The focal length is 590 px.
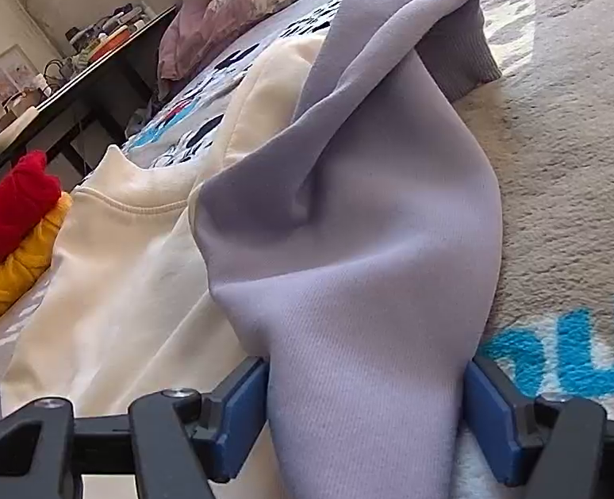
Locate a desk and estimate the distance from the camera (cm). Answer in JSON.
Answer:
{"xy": [74, 94], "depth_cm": 174.2}

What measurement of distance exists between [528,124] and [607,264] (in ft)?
0.345

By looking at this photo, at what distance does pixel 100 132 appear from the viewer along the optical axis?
8.140 ft

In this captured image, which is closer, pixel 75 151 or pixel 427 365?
pixel 427 365

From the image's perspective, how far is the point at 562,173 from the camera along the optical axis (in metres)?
0.192

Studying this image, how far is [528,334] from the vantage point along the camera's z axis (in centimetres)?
14.6

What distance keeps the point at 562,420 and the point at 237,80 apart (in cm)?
81.2

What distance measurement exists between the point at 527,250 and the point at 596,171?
0.133 feet

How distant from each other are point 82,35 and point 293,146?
237.1cm

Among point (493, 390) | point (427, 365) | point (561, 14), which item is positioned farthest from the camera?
point (561, 14)

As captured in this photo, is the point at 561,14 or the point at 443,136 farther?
the point at 561,14

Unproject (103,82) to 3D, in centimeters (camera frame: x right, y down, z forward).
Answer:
(-87.4, -69.4, 234.2)

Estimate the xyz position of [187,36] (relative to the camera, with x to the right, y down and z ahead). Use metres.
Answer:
(-0.347, -0.596, 1.579)

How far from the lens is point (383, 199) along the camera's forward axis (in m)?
0.173

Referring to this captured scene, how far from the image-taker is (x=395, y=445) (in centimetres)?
11.7

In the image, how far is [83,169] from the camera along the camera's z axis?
2.332 m

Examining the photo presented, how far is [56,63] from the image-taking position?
2.126 m

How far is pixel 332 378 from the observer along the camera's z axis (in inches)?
5.06
